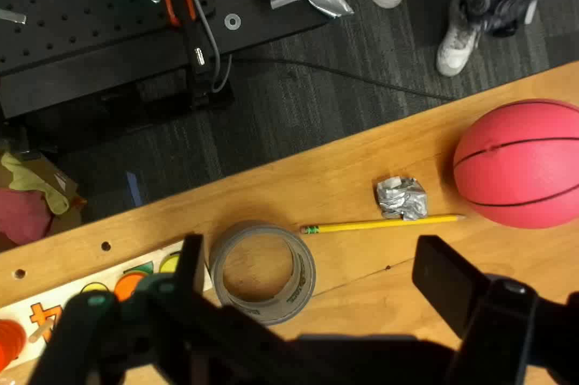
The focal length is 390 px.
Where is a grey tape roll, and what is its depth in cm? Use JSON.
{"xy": [291, 299], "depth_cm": 37.0}
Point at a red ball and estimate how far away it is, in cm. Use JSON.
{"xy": [522, 165], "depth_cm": 33.6}
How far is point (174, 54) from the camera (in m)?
0.463
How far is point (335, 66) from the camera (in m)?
1.337
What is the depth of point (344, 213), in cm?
40.6
